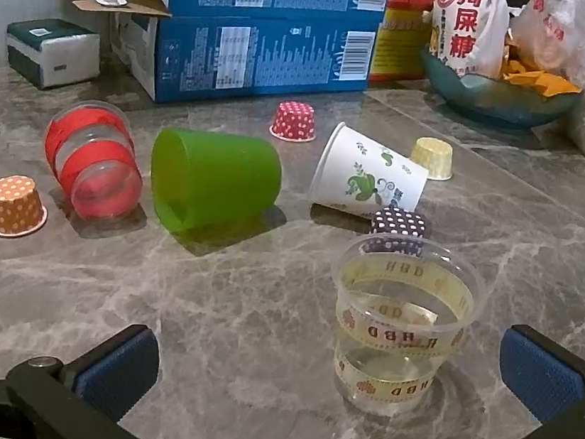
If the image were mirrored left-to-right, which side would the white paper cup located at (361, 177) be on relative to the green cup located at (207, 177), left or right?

Left.

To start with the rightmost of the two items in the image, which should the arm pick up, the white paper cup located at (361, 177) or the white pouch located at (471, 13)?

The white pouch.

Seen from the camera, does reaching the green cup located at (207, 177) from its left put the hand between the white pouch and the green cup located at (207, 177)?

No.

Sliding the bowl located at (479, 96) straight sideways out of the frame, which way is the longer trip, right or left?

Left.

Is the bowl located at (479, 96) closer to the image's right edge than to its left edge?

Yes.

